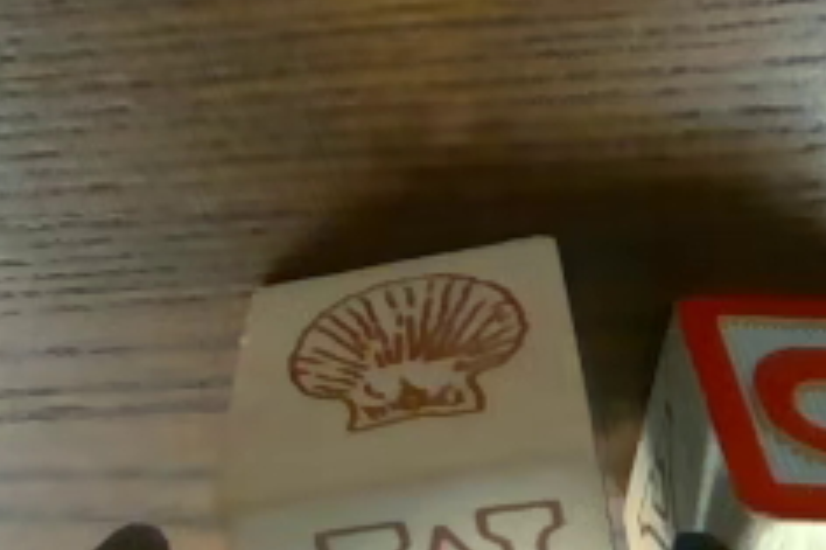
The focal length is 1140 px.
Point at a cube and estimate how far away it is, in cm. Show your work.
Position in the image: (407, 485)
Edge pixels: (230, 521), (592, 455)
Apparent span = √((592 - 230)² + (521 - 455)²) = 368 px
Actual span ≈ 3.0 cm
Distance from the camera = focal length · actual span / apparent span = 1140 · 3.0 / 368 = 9.3 cm
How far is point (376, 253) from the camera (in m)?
0.112
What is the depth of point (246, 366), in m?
0.104
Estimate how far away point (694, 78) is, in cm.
10.3
